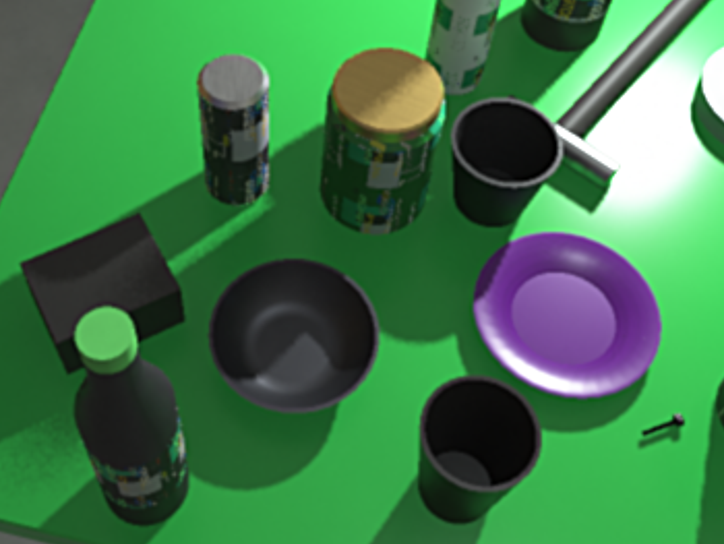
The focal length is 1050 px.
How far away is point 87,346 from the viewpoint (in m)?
0.533

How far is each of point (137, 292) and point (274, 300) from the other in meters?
0.110

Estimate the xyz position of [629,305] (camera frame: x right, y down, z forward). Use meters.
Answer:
(0.205, 0.025, 0.828)

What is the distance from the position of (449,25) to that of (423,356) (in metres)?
0.273

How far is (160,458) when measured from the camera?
2.075 feet

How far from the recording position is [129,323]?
0.541m

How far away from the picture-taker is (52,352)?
780 millimetres

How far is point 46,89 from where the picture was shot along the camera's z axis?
1.754m

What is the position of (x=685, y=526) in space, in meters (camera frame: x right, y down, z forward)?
(0.221, 0.174, 0.755)

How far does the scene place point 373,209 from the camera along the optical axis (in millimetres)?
816

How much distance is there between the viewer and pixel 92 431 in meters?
0.596

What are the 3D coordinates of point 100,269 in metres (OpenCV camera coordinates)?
(-0.191, -0.001, 0.758)

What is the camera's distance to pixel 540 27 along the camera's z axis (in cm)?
95.6

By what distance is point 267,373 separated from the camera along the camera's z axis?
0.781m
